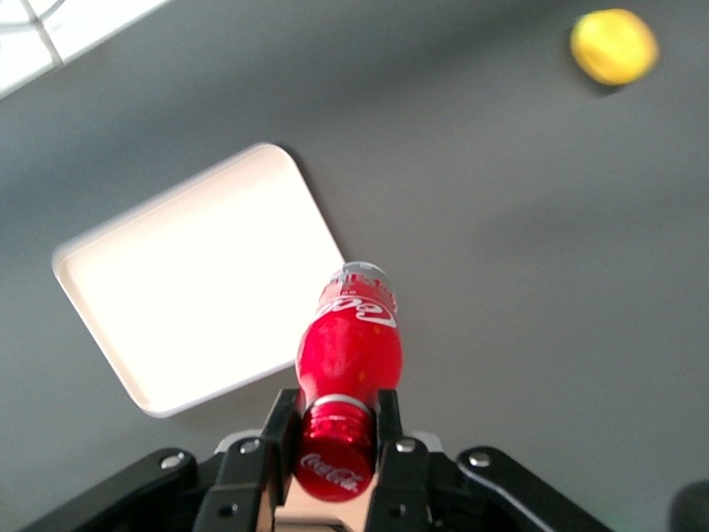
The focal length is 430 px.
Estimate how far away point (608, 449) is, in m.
0.56
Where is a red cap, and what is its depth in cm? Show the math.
Location: (336, 451)
Endpoints: (328, 501), (346, 403)
Span in pixels = sqrt((346 - 328)^2 + (501 - 403)^2) = 100 px
Actual span: about 2.9 cm
Distance from the camera = focal length * actual span / span in pixels = 430 * 2.9 / 100 = 12.5 cm
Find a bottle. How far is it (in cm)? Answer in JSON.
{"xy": [348, 360], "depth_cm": 15.7}
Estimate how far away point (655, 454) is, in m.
0.55
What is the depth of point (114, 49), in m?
0.51
